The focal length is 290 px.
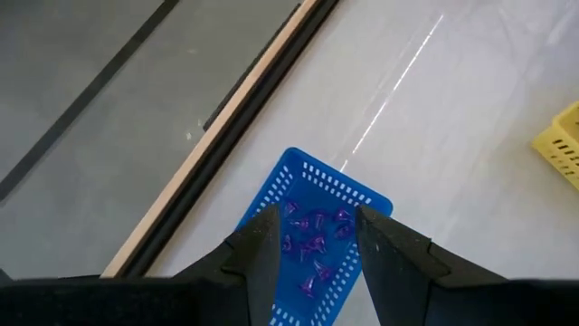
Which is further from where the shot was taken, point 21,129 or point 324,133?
point 21,129

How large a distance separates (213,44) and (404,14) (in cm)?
120.0

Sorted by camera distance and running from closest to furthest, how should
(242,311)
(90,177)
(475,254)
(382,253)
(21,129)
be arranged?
1. (242,311)
2. (382,253)
3. (475,254)
4. (90,177)
5. (21,129)

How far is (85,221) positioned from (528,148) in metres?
1.461

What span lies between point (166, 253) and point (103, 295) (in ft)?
1.059

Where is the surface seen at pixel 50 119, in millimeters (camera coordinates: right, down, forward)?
(-1147, -218, 1374)

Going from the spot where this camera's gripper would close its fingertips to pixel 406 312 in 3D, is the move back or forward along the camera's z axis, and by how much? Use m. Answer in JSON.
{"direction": "back", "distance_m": 0.041}

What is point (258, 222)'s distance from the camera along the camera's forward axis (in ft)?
0.289

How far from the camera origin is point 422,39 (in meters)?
0.368

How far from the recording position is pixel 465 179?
31.8 centimetres

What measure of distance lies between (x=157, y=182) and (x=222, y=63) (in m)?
0.608

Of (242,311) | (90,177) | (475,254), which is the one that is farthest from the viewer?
(90,177)

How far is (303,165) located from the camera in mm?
296

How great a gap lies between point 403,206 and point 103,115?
4.791ft

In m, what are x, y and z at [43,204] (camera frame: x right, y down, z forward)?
(-1.081, 0.166, 1.262)

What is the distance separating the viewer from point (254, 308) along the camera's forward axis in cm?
6.6

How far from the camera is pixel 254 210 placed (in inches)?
10.90

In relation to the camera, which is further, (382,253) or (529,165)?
(529,165)

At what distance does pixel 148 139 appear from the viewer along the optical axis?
4.227ft

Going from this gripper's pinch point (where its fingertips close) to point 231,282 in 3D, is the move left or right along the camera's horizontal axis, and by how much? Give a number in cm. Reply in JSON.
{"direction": "left", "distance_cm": 2.1}

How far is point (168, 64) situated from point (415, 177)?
4.518 feet

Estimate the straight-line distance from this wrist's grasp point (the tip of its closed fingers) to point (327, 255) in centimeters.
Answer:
21.1

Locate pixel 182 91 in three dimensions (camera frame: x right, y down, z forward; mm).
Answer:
(-503, -344, 1339)

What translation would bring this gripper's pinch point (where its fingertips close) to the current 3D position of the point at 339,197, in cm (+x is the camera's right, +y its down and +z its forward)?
(4.1, 1.5, 20.4)

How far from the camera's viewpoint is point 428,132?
33.6cm

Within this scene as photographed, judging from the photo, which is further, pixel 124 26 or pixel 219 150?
pixel 124 26

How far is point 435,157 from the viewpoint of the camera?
0.328 m
